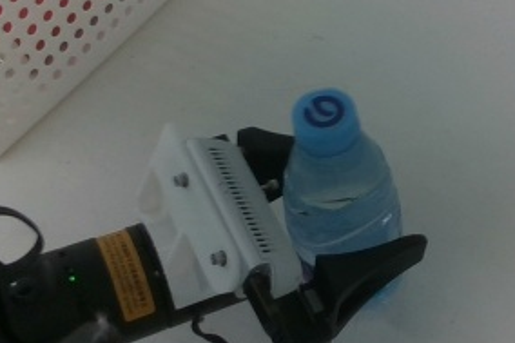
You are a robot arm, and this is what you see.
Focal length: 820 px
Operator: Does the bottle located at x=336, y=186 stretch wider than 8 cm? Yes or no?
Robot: no
